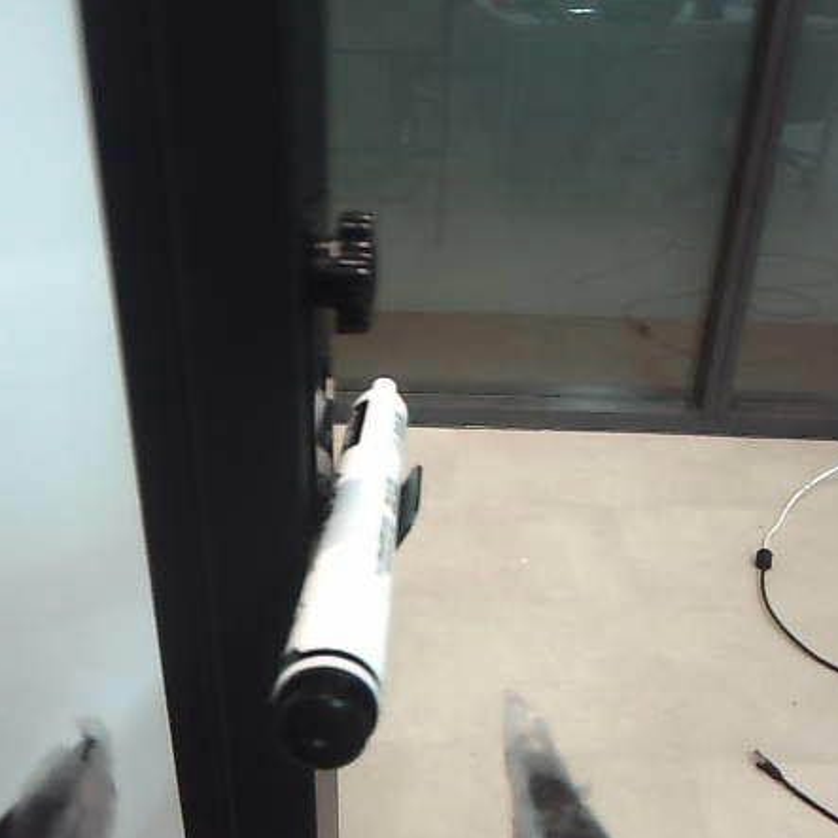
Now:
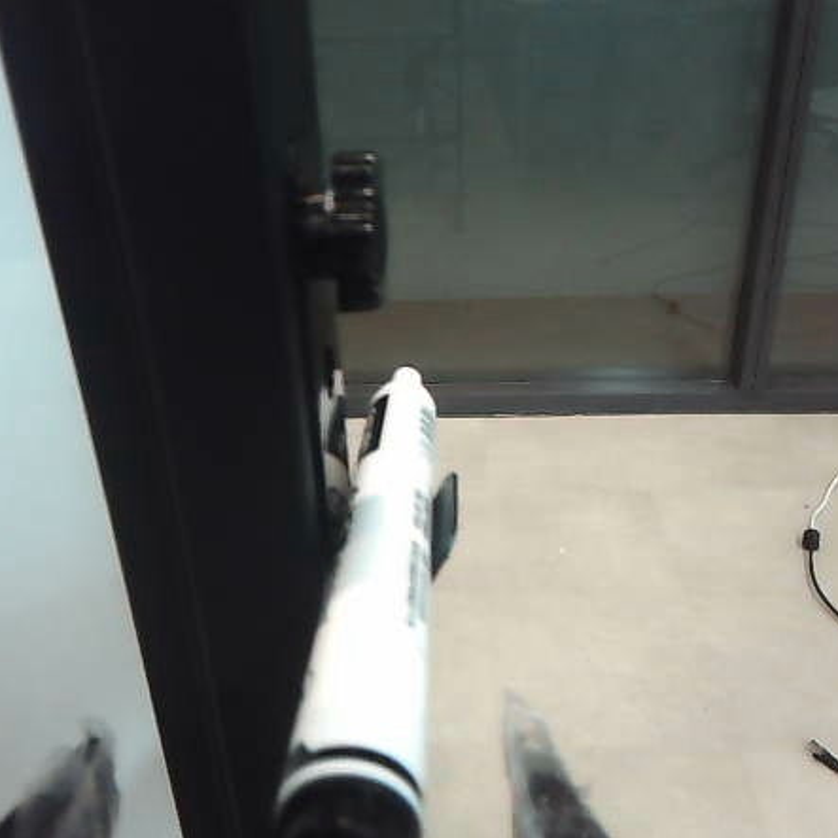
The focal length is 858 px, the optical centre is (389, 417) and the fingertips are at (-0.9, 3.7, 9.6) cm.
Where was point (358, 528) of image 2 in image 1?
[340, 503]
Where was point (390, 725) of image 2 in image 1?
[361, 638]
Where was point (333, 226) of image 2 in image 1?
[337, 268]
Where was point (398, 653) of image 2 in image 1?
[368, 592]
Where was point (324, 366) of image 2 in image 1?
[320, 374]
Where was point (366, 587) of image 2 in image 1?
[345, 546]
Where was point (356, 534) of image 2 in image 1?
[338, 508]
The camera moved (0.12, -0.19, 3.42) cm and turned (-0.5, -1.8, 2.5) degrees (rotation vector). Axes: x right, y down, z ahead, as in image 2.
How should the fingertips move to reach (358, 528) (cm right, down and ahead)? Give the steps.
Same point in image 1: (340, 503)
Lens distortion: small
Corrected for the turn = (340, 503) rotated by (0.5, 1.8, -2.5) degrees = (371, 497)
Parallax in y = 497 - 528 = -31 px
Pixels from centre = 497 - 417 = 80 px
Depth = (focal length × move down - pixels from centre × move ahead) / parallax = (858 × (-0.19) - 80 × 3.42) / (-31) = (-163.02 - 273.6) / (-31) = -436.62 / (-31) = 14.1 cm
Right of the camera = (x - centre x) × depth / focal length = (358 - 389) × 14.1 / 858 = -0.5 cm
Down from the camera = (y - centre y) × depth / focal length = (528 - 417) × 14.1 / 858 = 1.8 cm
From the fingertips = (right, down, depth) - fingertips = (-0.5, 1.8, 14.1) - (-0.9, 3.7, 9.6) = (0.4, -1.9, 4.5) cm
Between the fingers? no
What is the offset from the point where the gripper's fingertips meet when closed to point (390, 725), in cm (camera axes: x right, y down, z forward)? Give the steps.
Same point in image 1: (361, 638)
Lens distortion: small
Corrected for the turn = (361, 638) rotated by (0.5, 1.8, -2.5) degrees = (397, 630)
Parallax in y = 630 - 725 = -95 px
Pixels from centre = 630 - 417 = 213 px
Depth = (focal length × move down - pixels from centre × move ahead) / parallax = (858 × (-0.19) - 213 × 3.42) / (-95) = (-163.02 - 728.46) / (-95) = -891.48 / (-95) = 9.4 cm
Right of the camera = (x - centre x) × depth / focal length = (390 - 389) × 9.4 / 858 = 0.0 cm
Down from the camera = (y - centre y) × depth / focal length = (725 - 417) × 9.4 / 858 = 3.4 cm
From the fingertips = (right, down, depth) - fingertips = (0.0, 3.4, 9.4) - (-0.9, 3.7, 9.6) = (0.9, -0.3, -0.2) cm
Between the fingers? yes
